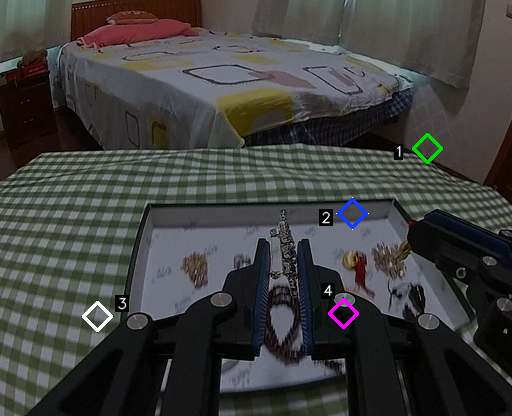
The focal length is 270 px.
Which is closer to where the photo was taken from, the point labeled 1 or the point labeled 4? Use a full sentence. Comparing how far the point labeled 1 and the point labeled 4 are from the camera, the nearer is the point labeled 4.
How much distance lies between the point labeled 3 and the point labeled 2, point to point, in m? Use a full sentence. Between the point labeled 3 and the point labeled 2, the distance is 0.331 meters.
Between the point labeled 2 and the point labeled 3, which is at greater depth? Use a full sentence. Out of the point labeled 2 and the point labeled 3, the one further from the camera is the point labeled 2.
